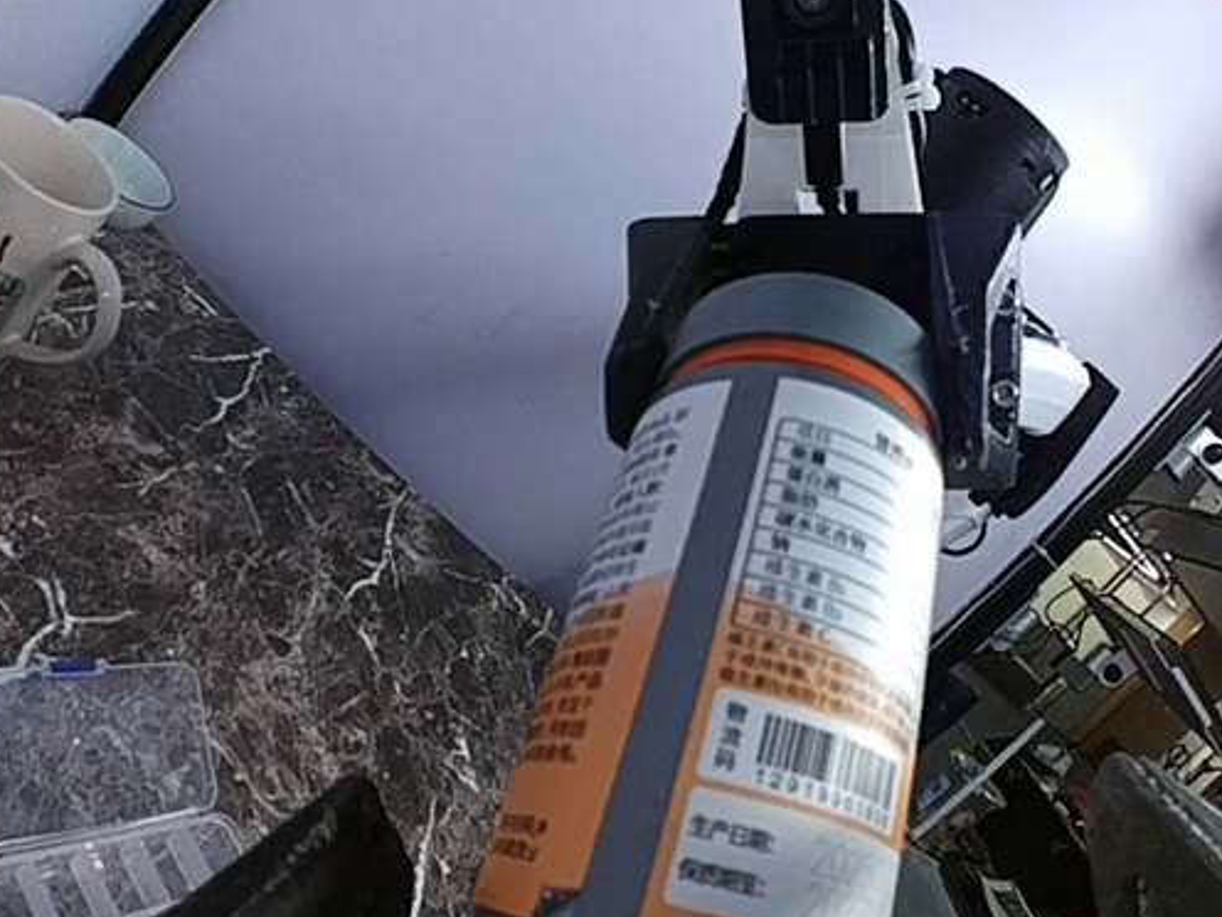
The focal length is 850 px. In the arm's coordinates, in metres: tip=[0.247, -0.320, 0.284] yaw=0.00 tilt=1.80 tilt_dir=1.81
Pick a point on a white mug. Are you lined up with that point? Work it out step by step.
White mug: pixel (8, 252)
Going straight down, the gripper lands at: (751, 826)
Gap right in the picture ≈ -0.306 m
Gap up in the picture ≈ 0.197 m
Picture right, in the arm's axes = (cos(yaw), sin(yaw)) = (cos(0.00), sin(0.00)) = (1.000, 0.000)
Picture up, in the arm's axes = (-sin(yaw), cos(yaw)) = (0.000, 1.000)
Move = gap right * picture right + gap up * picture up = -0.306 * (1.000, 0.000) + 0.197 * (0.000, 1.000) = (-0.306, 0.197) m
Target = tip + move = (0.247, -0.320) + (-0.306, 0.197) = (-0.059, -0.123) m
Length of the move = sqrt((-0.306)^2 + 0.197^2) = 0.364 m
Lined up (within 0.02 m)? 0.364 >= 0.02, so no
